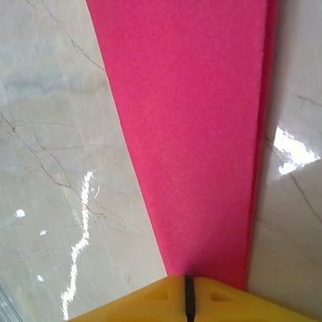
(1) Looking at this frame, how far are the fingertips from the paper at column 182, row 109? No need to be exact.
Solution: 5 cm
